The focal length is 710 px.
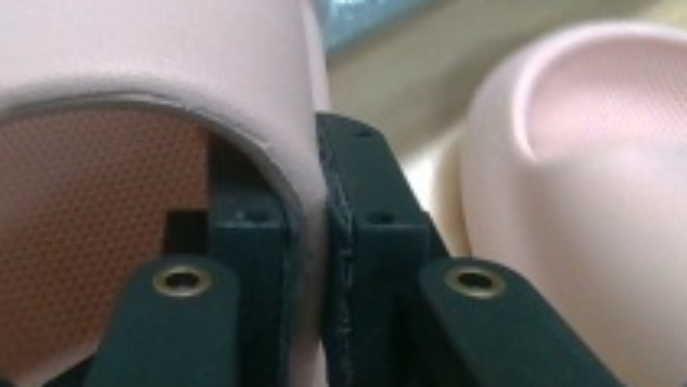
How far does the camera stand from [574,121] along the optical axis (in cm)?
20.1

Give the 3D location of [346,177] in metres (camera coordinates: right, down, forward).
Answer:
(0.000, -0.002, 0.097)

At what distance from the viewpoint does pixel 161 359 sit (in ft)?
0.21

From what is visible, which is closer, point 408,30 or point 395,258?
point 395,258

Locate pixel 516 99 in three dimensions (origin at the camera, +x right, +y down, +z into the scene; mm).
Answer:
(44, -25, 193)

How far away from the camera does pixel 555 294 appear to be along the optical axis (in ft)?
0.58

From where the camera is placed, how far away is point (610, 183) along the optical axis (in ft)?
0.55

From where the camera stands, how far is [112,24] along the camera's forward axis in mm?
88

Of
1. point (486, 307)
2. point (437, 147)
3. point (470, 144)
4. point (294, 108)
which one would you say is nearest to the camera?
point (486, 307)

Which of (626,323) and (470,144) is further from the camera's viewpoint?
(470,144)

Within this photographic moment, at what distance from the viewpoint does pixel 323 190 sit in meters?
0.09

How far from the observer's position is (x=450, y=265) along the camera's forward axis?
8.4cm

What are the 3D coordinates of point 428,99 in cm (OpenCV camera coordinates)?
(2.6, -3.1, 23.5)

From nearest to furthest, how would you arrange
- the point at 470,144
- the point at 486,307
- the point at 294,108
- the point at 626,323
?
the point at 486,307 → the point at 294,108 → the point at 626,323 → the point at 470,144

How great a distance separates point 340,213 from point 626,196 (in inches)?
3.72

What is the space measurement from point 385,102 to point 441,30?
37 mm

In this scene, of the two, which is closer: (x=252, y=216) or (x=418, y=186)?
(x=252, y=216)

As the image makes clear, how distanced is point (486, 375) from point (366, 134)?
56mm

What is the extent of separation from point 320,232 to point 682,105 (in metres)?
0.16

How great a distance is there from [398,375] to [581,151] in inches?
4.11

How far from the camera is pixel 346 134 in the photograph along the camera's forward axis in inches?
4.46

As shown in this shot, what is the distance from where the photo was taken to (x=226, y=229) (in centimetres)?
8.2
